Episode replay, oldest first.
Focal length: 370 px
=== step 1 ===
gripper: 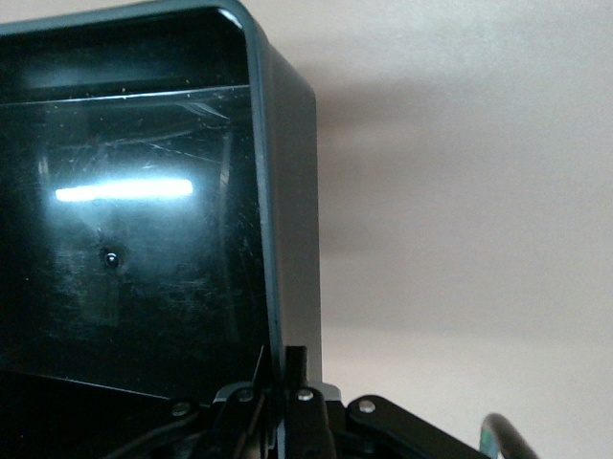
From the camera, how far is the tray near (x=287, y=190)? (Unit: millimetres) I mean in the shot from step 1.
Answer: It's 133 millimeters away.
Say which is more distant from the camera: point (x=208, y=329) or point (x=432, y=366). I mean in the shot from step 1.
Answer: Point (x=432, y=366) lies farther out.
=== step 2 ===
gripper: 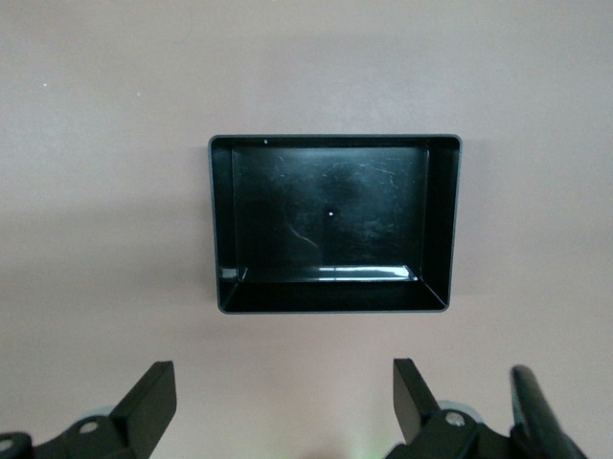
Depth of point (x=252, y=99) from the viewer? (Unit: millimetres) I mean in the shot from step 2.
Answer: Estimated at 551 millimeters.
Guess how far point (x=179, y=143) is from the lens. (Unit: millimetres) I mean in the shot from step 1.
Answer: 234 millimeters from the camera.
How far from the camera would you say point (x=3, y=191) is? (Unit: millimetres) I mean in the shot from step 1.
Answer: The depth is 283 millimeters.
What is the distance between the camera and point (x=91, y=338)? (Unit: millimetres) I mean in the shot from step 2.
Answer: 632 millimeters.
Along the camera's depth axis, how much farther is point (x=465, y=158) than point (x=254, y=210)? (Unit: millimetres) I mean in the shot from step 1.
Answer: by 54 millimeters
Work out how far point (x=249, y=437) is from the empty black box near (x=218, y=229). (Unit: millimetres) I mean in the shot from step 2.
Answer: Straight line: 414 millimeters.
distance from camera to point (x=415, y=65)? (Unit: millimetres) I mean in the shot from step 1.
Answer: Approximately 268 millimeters.
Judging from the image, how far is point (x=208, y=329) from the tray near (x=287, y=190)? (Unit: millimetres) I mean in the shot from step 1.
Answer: Just about 178 millimeters.
